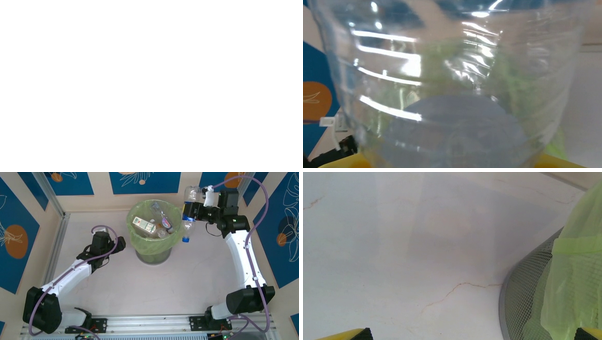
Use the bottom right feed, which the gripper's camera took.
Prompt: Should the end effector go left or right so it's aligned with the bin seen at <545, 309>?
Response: From what I can see, right.

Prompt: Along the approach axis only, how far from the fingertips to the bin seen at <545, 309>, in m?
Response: Roughly 0.072 metres.

